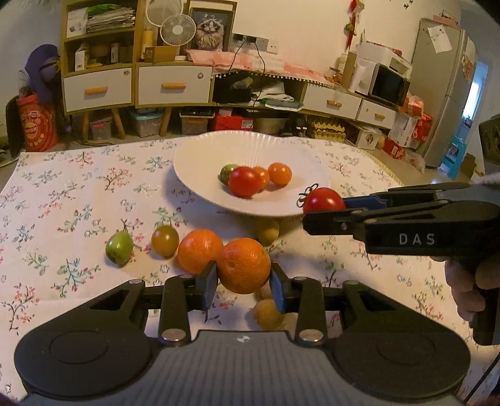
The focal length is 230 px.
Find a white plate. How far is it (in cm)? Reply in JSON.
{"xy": [200, 158], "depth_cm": 32.1}
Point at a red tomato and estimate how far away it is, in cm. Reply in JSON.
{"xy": [243, 182], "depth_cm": 27.9}
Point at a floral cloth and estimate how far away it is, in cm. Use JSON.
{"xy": [65, 202], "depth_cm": 24.4}
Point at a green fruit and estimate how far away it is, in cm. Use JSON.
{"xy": [120, 244], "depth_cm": 19.6}
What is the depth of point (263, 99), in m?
1.148
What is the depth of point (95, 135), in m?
1.015
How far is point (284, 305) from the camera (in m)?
0.097
